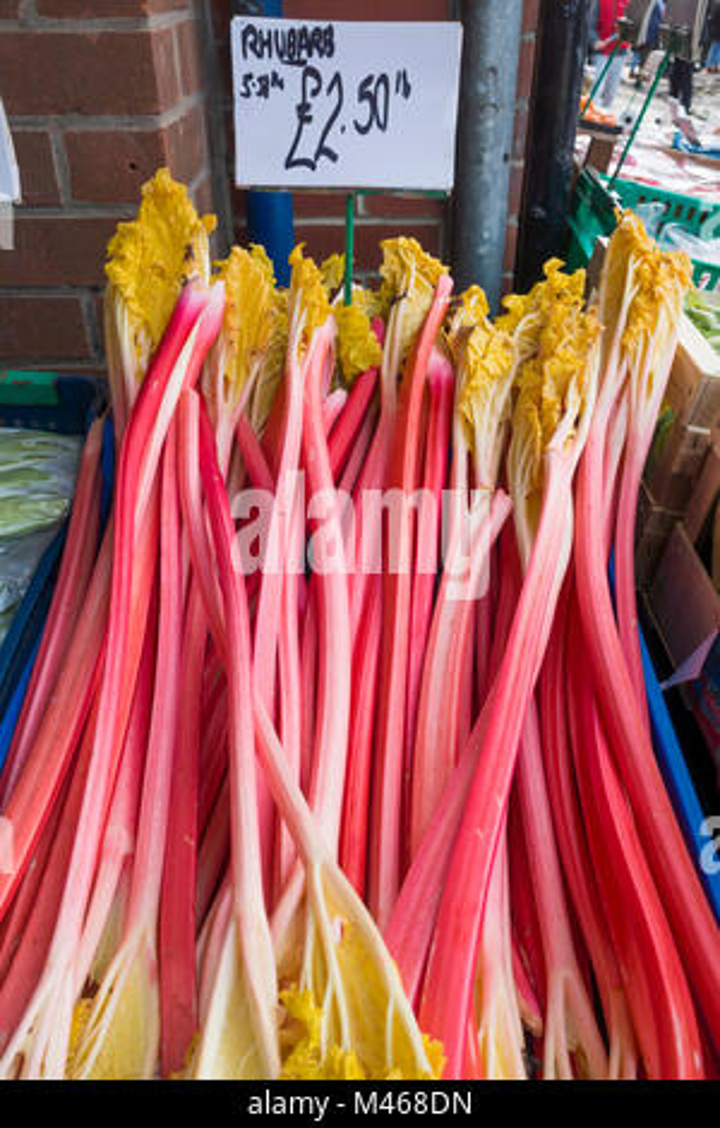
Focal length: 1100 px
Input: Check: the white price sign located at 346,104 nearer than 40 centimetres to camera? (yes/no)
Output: No
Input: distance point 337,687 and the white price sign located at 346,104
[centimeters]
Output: The distance is about 48.3 centimetres.
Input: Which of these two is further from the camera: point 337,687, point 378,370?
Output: The farther one is point 378,370.
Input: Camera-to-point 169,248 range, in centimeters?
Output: It's roughly 93.0 centimetres from the lens.
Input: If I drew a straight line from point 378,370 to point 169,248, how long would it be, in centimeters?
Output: Around 21.6 centimetres, point to point.
